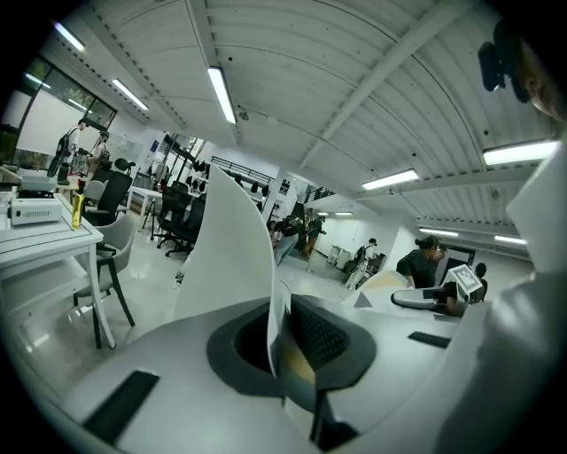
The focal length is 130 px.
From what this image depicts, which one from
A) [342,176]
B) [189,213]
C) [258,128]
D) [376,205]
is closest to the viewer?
[189,213]

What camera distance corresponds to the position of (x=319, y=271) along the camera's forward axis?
415.8cm

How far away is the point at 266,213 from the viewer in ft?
11.927

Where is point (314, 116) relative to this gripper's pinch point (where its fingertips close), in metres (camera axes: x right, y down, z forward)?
(0.447, -1.874, 1.655)

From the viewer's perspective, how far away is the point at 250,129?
2.716m

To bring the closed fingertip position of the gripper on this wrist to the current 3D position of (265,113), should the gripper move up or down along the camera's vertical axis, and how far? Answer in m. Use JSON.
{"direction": "up", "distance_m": 2.212}

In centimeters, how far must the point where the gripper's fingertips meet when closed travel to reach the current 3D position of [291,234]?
288.5

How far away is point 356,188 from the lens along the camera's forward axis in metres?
3.647

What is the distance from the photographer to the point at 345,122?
5.400 ft

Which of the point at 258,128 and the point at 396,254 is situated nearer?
the point at 258,128

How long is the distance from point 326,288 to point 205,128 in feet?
18.271

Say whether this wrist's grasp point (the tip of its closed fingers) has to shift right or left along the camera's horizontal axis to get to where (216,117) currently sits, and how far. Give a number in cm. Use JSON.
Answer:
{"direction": "left", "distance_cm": 165.2}

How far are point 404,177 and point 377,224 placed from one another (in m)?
2.908

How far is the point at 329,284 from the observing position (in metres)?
3.538

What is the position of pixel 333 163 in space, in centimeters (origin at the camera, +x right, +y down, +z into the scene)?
(115.2, -158.5, 294.8)

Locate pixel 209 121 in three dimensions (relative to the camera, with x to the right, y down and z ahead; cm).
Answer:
(-199.3, -279.9, 265.3)

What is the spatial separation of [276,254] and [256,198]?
4.543 feet

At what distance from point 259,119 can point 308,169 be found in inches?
77.05

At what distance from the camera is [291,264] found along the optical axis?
401.4cm

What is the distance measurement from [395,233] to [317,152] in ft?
10.826

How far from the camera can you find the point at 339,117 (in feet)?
4.696

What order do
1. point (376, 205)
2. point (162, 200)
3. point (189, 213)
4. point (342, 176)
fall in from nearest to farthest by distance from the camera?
point (162, 200) → point (189, 213) → point (342, 176) → point (376, 205)

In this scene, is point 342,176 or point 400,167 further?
point 342,176

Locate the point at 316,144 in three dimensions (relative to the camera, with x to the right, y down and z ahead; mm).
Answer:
(584, -1613, 2256)

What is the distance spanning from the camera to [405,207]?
3.130 meters

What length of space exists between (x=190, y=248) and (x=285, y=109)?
9.525 feet
